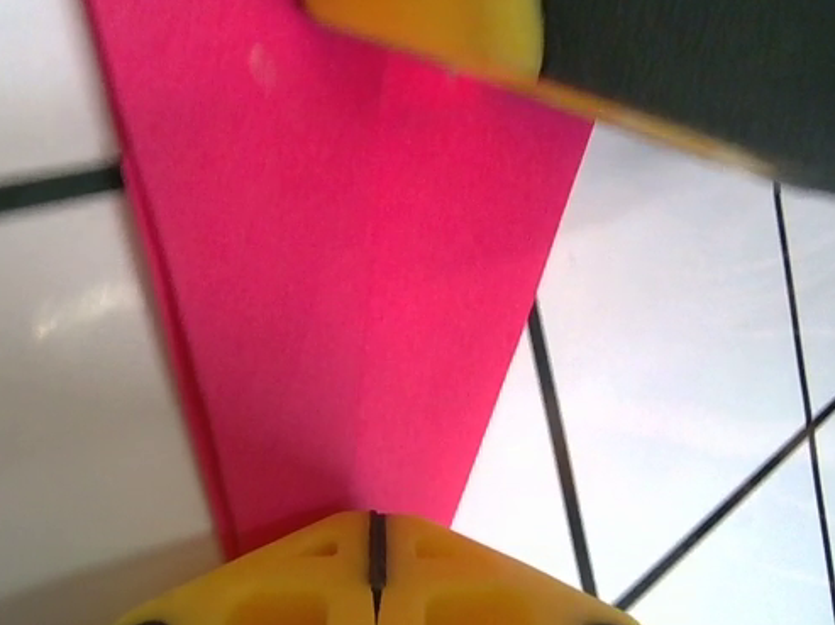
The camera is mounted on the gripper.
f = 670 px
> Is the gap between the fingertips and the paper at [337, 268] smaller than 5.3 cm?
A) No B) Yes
B
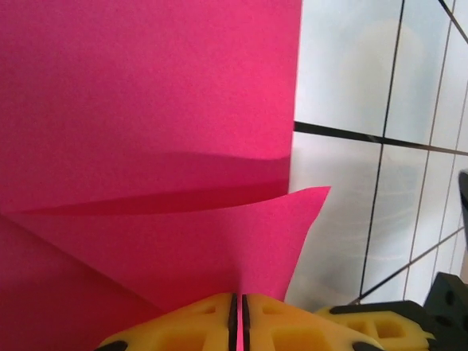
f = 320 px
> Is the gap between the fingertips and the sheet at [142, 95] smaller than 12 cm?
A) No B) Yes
B
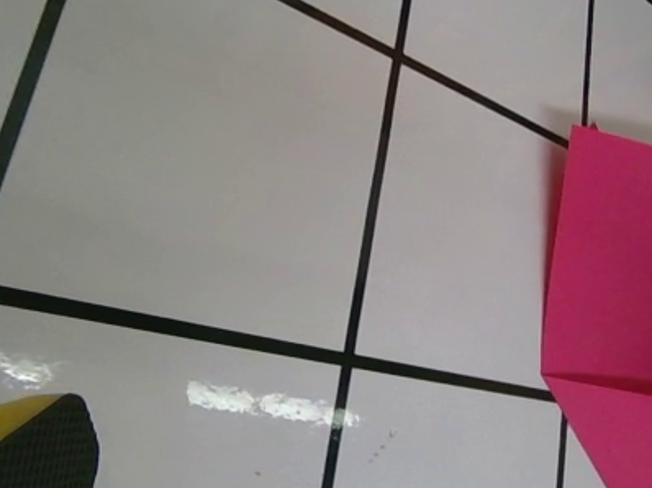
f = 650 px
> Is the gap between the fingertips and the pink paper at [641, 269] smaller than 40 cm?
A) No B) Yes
B
